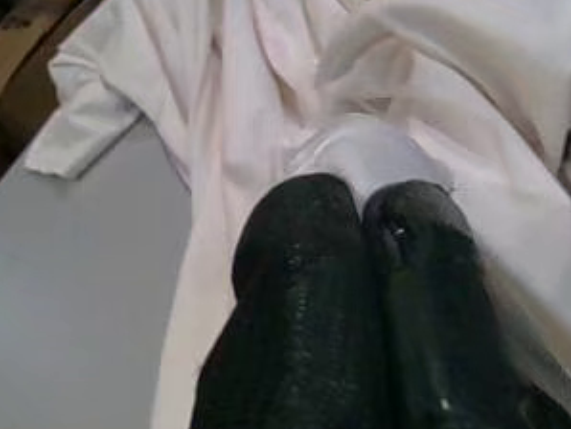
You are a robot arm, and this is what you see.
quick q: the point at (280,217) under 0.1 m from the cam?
Yes
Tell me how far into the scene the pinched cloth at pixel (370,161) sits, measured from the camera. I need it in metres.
0.104
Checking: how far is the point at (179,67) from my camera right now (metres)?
0.453
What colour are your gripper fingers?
Black.
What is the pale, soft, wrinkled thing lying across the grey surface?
It is a piece of cloth, possibly a garment.
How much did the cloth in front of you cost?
Can't tell from the photo.
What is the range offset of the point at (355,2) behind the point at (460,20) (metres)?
0.107
